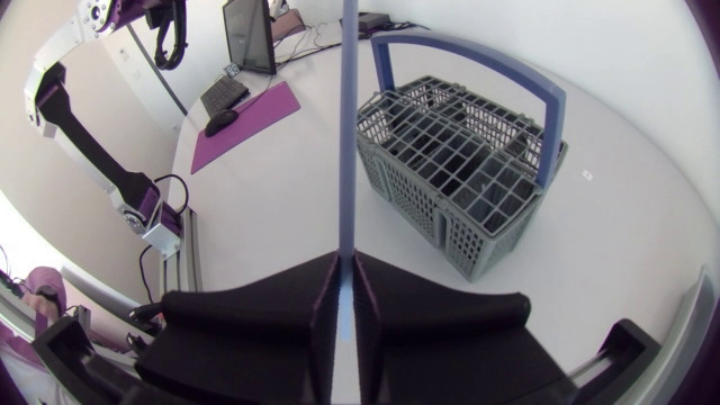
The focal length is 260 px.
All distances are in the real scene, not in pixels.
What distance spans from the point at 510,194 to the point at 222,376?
20.8 centimetres

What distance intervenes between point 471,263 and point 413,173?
0.347 ft

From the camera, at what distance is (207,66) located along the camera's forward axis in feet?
6.943

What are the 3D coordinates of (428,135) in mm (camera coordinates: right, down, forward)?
(81, -56, 252)

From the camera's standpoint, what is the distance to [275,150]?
0.532 metres

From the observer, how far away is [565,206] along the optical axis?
260mm

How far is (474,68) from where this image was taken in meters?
0.525

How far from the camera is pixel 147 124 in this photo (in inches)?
76.59

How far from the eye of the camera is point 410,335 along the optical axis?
0.041 m

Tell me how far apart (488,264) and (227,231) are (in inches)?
16.28

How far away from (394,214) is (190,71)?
2.722 meters

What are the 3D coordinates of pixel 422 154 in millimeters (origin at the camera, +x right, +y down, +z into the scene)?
(72, -34, 244)

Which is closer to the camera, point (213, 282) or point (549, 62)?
point (213, 282)

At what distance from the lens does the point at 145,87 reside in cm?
189.3

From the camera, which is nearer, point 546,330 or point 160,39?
point 160,39

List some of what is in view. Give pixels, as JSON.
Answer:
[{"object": "blue utensil", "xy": [347, 135]}, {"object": "basket", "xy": [461, 169]}]

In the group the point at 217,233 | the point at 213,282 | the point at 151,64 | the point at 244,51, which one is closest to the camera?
the point at 213,282

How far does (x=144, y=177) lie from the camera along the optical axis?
0.347 metres
